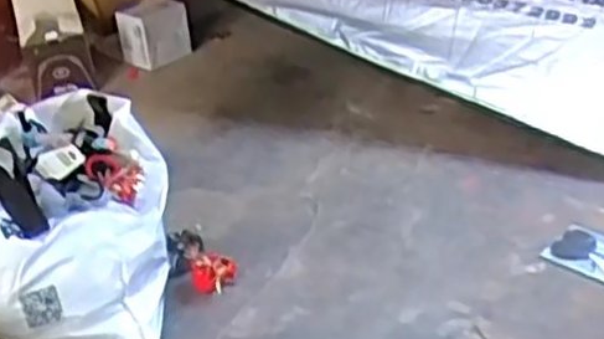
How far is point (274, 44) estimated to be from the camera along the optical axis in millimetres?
1620

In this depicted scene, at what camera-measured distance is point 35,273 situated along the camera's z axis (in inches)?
35.96

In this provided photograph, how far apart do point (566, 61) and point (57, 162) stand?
0.76 meters

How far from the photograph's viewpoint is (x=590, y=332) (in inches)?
36.29

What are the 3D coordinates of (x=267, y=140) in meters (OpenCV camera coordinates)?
(-0.053, -0.044, 1.360)

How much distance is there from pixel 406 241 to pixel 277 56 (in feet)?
2.05

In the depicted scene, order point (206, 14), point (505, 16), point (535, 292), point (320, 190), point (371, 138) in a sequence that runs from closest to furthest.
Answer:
point (535, 292), point (320, 190), point (371, 138), point (505, 16), point (206, 14)

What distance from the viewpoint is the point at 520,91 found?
1.28m

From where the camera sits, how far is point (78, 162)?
3.455 feet

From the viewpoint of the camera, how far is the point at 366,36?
137.0 cm

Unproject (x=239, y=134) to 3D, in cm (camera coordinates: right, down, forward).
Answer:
(-9.8, -5.5, 140.2)

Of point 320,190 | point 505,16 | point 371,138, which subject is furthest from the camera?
point 505,16

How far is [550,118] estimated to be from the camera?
1243 millimetres

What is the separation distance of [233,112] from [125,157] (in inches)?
16.80

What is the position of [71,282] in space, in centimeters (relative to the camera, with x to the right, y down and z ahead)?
(-24.4, 11.9, 93.2)

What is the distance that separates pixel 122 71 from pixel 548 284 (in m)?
0.98

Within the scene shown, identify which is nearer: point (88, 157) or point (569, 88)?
point (88, 157)

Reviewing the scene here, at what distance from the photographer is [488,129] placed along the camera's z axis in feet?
4.20

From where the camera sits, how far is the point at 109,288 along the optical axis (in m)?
0.95

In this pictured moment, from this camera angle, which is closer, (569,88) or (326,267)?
(326,267)

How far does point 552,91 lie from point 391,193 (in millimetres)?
297

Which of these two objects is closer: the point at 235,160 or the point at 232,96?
the point at 235,160

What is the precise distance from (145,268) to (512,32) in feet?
2.39
